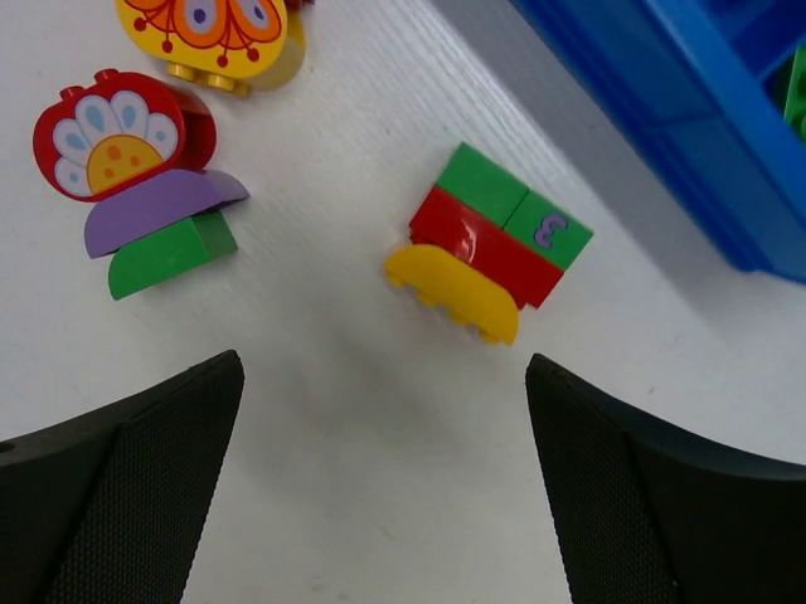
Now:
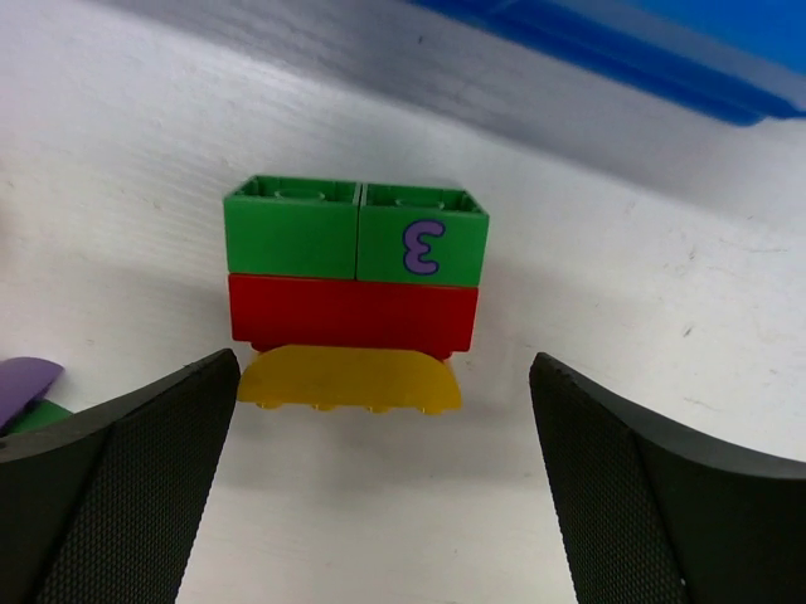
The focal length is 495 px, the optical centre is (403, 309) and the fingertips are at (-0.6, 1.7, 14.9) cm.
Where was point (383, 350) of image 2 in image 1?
[489, 280]
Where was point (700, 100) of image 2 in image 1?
[724, 240]
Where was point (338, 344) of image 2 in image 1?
[467, 261]
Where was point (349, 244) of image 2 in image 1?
[512, 206]
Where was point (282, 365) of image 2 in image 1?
[422, 258]
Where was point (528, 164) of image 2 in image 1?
[612, 228]
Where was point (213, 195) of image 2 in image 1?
[421, 145]
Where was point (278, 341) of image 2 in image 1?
[435, 240]
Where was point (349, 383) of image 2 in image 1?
[456, 290]
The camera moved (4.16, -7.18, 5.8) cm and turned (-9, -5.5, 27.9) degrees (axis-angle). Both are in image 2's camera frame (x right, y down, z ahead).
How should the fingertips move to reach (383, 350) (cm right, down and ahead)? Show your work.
In image 1: (489, 280)
Lens distortion: small
Corrected for the turn = (489, 280) rotated by (9, 5.5, -27.9) degrees = (496, 151)
Shift in y = 151 - 350 = -199 px
Pixels from centre = 151 - 309 = -158 px
Depth = (focal length * move down - pixels from centre * move ahead) / shift = (495 * (-7.18) - (-158) * 5.8) / (-199) = (-3554.1 - (-916.4)) / (-199) = -2637.7 / (-199) = 13.3 cm
Right of the camera = (x - centre x) * depth / focal length = (383 - 403) * 13.3 / 495 = -0.5 cm
Down from the camera = (y - centre y) * depth / focal length = (350 - 309) * 13.3 / 495 = 1.1 cm
From the fingertips = (right, down, depth) - fingertips = (-0.5, 1.1, 13.3) - (-0.6, 1.7, 14.9) = (0.1, -0.6, -1.6) cm
Would the fingertips close on that exact spot? maybe
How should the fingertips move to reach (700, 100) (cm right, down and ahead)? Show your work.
In image 1: (724, 240)
Lens distortion: small
Corrected for the turn = (724, 240) rotated by (9, 5.5, -27.9) degrees = (717, -23)
Shift in y = -23 - 100 = -123 px
Pixels from centre = -23 - 309 = -332 px
Depth = (focal length * move down - pixels from centre * move ahead) / shift = (495 * (-7.18) - (-332) * 5.8) / (-123) = (-3554.1 - (-1925.6)) / (-123) = -1628.5 / (-123) = 13.2 cm
Right of the camera ~ 8.1 cm
Down from the camera ~ -5.7 cm
From the fingertips = (right, down, depth) - fingertips = (8.1, -5.7, 13.2) - (-0.6, 1.7, 14.9) = (8.7, -7.4, -1.7) cm
Would the fingertips close on that exact spot? no
